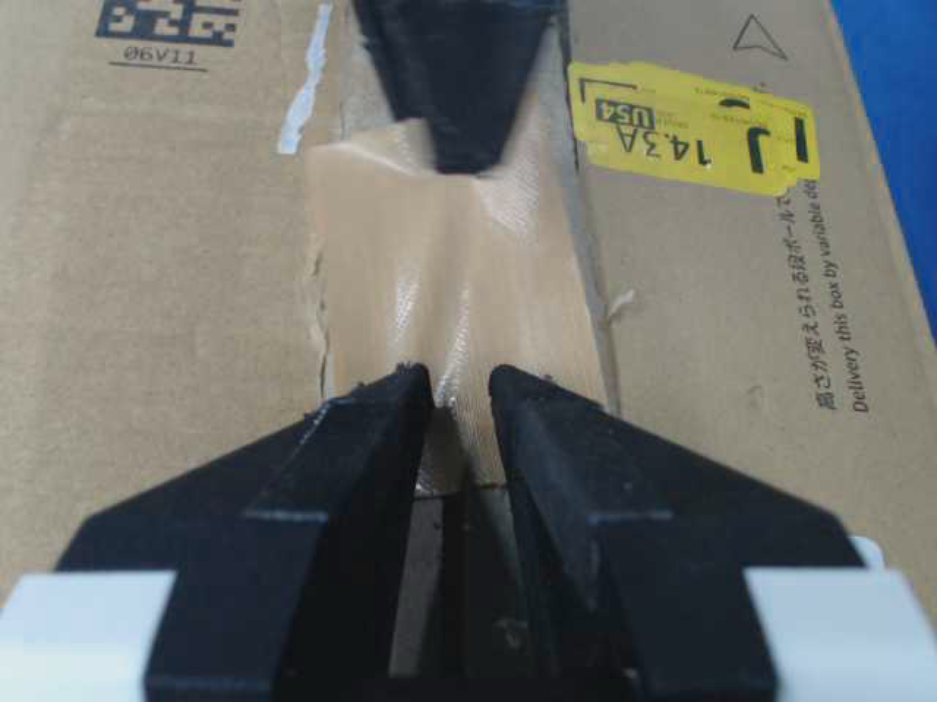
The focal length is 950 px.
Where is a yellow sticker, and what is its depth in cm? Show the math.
Position in the image: (690, 129)
Endpoints: (571, 105), (817, 152)
Size in pixels = √((817 - 571)² + (152 - 105)²) = 250 px
Real size ≈ 6.1 cm
Depth = focal length · real size / size in pixels = 950 · 6.1 / 250 = 23.2 cm
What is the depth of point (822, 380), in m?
0.19
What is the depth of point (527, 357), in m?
0.18
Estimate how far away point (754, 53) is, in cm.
23.7
